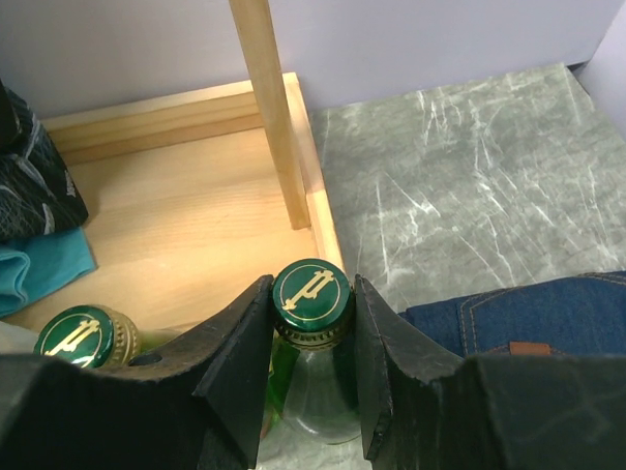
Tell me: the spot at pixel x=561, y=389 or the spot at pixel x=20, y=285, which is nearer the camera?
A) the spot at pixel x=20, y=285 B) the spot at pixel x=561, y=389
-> B) the spot at pixel x=561, y=389
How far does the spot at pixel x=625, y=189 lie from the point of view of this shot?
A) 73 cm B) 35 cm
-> B) 35 cm
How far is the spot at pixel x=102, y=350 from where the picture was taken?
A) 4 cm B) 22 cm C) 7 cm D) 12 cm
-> D) 12 cm
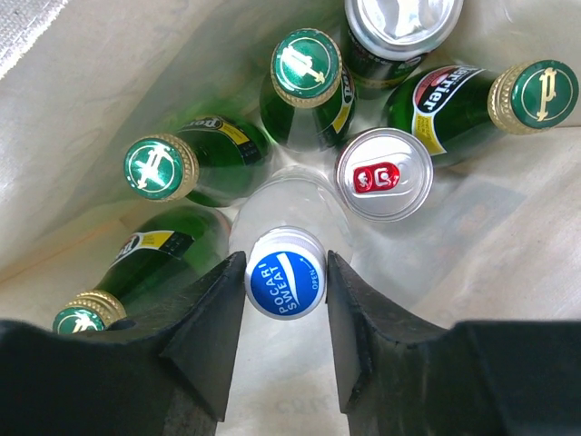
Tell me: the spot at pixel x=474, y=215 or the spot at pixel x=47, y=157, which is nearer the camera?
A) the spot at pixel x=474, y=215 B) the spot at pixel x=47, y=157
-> B) the spot at pixel x=47, y=157
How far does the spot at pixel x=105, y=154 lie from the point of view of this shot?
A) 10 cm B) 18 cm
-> B) 18 cm
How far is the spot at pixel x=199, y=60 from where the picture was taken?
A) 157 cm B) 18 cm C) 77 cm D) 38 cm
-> B) 18 cm
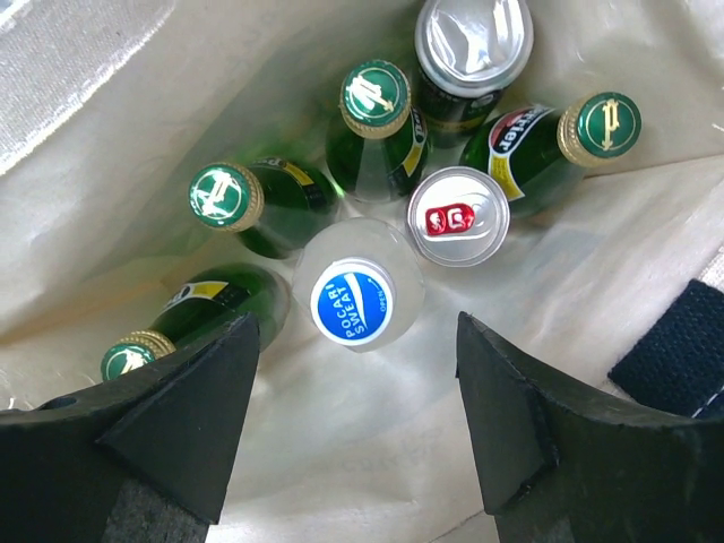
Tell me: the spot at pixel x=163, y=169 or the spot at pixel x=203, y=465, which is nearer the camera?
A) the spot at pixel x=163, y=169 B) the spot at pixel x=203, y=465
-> B) the spot at pixel x=203, y=465
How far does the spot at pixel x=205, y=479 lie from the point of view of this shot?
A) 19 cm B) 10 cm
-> B) 10 cm
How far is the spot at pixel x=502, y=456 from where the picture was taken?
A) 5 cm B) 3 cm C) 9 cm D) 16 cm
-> C) 9 cm
